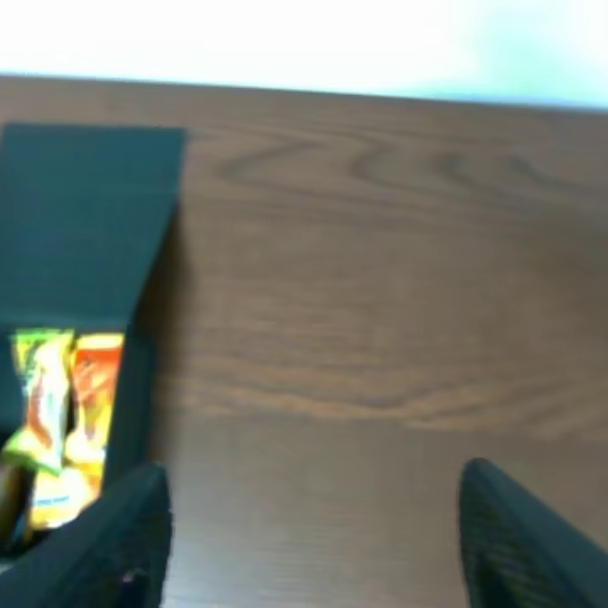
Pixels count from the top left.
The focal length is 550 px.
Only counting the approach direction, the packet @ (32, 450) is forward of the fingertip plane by 0.281 m.
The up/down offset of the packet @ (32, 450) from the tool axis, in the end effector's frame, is 0.224 m down.
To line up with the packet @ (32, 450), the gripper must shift left.
